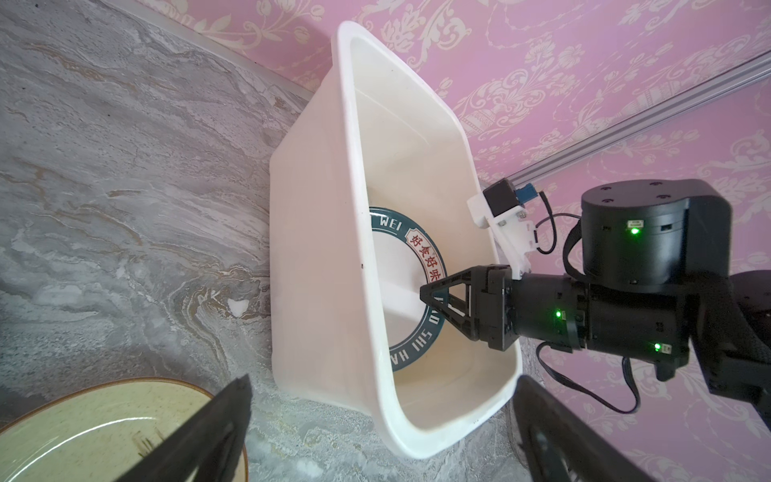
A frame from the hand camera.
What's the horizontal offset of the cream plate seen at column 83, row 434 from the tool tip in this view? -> Probably 0.22 meters to the left.
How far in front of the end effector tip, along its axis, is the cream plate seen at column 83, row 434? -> I'd say 0.06 meters.
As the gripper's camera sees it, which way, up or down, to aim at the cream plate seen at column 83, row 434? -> Should be down.
